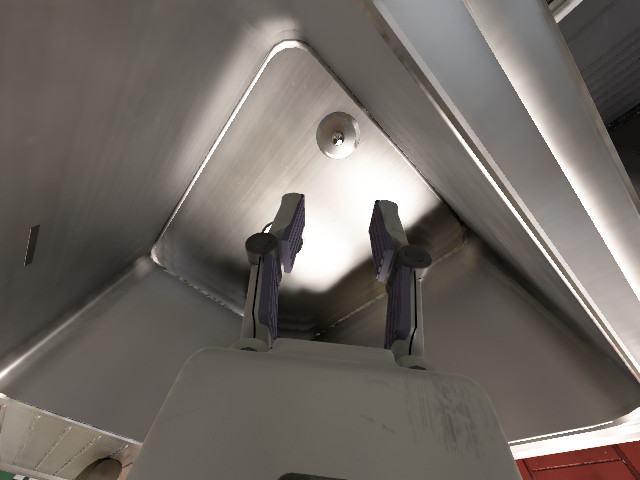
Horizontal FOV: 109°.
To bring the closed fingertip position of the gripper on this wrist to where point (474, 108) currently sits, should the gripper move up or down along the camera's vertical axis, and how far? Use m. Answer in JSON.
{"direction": "up", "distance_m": 0.043}

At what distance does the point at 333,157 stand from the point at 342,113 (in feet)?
0.208

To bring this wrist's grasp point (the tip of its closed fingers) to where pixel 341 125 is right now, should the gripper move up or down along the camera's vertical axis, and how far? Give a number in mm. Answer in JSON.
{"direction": "up", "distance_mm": 163}

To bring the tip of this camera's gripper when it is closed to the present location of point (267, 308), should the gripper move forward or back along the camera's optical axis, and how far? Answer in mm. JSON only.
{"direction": "back", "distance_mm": 57}

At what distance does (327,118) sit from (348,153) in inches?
2.35

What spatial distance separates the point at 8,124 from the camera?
121mm

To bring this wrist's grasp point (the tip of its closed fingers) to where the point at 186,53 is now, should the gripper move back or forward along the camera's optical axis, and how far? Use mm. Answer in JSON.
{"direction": "forward", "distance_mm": 54}

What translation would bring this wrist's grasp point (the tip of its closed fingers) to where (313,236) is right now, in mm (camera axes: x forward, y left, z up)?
(324, 23, -1)

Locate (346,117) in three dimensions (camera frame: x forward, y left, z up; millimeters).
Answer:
(337, -39, 180)

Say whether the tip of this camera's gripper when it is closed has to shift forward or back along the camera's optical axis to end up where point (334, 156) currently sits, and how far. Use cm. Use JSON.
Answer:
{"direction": "forward", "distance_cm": 23.2}

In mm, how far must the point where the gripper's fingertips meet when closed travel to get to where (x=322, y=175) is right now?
276

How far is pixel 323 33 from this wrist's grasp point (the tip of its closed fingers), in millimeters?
148

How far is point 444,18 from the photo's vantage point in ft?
0.250

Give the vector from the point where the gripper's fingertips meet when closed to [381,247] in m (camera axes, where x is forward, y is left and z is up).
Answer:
(-0.024, -0.020, -0.012)

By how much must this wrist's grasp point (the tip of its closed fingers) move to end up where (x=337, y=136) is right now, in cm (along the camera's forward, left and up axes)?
(19.7, -1.5, 14.2)

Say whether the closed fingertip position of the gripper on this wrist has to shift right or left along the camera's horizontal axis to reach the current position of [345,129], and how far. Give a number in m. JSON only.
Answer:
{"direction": "right", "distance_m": 0.028}

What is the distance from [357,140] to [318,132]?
61mm

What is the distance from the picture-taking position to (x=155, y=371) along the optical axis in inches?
16.78

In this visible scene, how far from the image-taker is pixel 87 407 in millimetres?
348

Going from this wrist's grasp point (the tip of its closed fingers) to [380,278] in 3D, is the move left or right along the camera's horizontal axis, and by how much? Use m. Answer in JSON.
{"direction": "right", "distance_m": 0.021}
